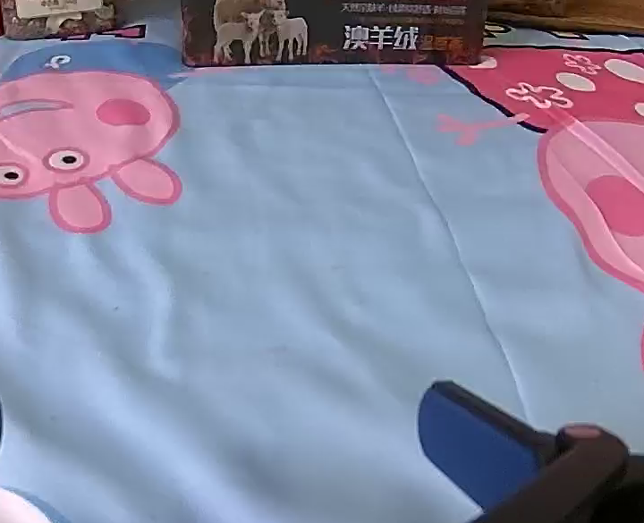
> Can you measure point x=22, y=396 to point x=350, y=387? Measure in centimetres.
10.7 cm
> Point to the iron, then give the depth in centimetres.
I'd need a view that shows the iron, and this one doesn't.
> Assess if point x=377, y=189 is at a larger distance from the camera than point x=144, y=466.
yes
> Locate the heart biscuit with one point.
I don't see the heart biscuit anywhere in the frame.
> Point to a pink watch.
I don't see any pink watch in this image.
